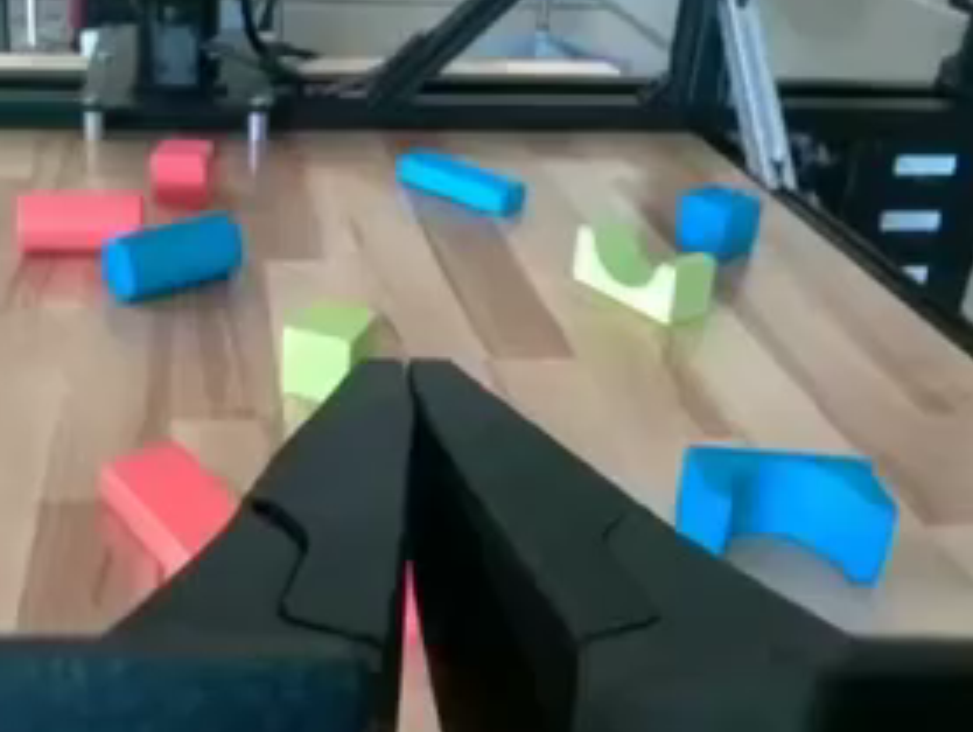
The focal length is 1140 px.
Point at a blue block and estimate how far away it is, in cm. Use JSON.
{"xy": [796, 495], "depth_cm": 37.5}
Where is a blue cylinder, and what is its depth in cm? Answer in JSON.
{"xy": [159, 260], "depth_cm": 51.7}
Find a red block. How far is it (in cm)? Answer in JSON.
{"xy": [68, 222], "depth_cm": 55.6}
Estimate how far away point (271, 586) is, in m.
0.064
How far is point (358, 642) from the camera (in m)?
0.058
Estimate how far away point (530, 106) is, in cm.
77.3
